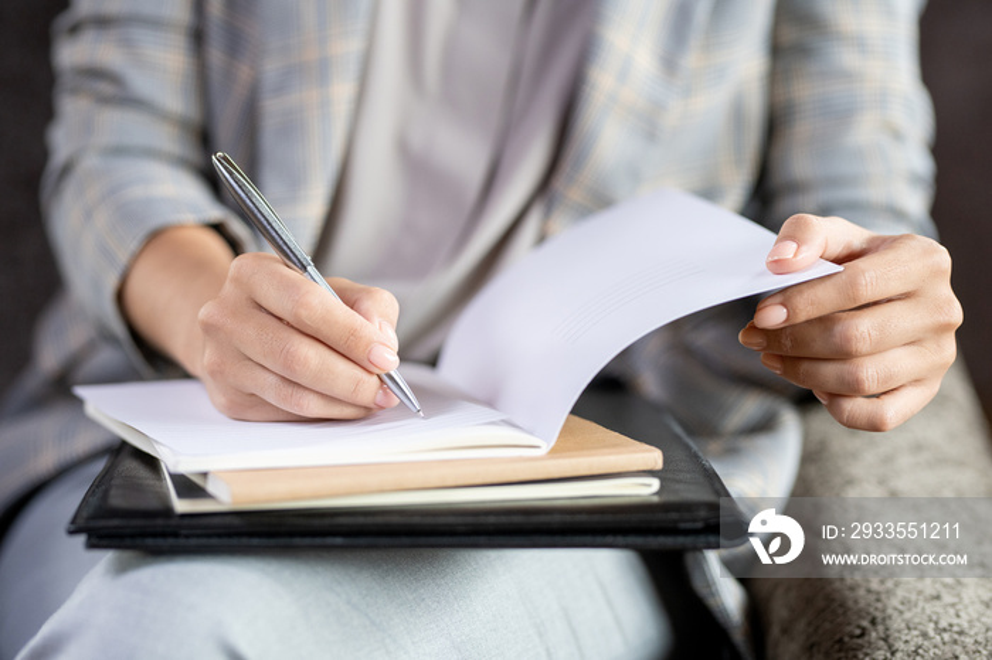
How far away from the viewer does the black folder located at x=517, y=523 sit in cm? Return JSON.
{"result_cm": 35.8}

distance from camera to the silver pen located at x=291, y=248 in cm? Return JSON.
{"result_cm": 42.3}

